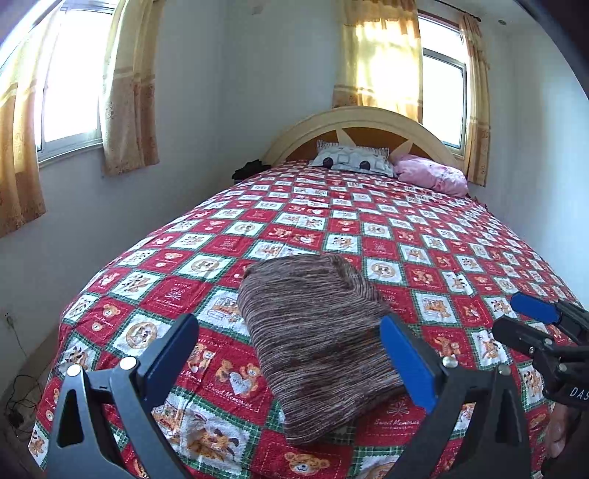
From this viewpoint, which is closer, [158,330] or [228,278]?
[158,330]

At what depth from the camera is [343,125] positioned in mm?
1615

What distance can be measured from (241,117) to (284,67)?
0.620 metres

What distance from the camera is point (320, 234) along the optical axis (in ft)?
1.849

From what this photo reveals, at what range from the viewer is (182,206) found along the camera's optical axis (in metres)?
1.613

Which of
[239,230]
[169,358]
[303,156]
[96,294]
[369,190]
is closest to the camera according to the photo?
[169,358]

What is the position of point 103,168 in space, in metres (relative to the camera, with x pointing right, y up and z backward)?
(-1.001, 0.450, -0.859)

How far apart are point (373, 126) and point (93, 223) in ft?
6.789

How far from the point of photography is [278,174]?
4.159 ft

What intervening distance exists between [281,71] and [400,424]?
224.4 centimetres

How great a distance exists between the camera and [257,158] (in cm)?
194.8

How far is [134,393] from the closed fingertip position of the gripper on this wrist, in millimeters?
96

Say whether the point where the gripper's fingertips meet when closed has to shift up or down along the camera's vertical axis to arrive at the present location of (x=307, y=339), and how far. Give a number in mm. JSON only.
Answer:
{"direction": "down", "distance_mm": 61}

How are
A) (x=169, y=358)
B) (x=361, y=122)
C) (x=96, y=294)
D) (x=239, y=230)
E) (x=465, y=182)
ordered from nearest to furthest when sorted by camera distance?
(x=169, y=358), (x=96, y=294), (x=239, y=230), (x=465, y=182), (x=361, y=122)

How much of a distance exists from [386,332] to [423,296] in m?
0.330

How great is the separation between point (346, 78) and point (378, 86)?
28.0cm

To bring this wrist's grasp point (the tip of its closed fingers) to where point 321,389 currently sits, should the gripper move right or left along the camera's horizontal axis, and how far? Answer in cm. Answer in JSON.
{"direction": "right", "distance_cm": 3.3}

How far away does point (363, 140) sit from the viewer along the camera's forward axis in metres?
1.637

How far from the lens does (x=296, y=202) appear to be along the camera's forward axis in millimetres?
801

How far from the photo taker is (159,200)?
1.352 m

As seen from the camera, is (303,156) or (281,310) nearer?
(281,310)

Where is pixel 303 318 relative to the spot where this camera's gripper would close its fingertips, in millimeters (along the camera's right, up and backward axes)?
(19, -44, -130)

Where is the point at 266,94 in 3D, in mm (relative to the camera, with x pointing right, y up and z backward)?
(-186, 1402, -1653)

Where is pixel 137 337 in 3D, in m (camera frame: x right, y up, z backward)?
(-0.209, -0.120, -0.249)

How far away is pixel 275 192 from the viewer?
920 millimetres

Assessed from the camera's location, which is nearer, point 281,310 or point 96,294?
point 281,310

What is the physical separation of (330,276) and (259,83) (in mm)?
2032
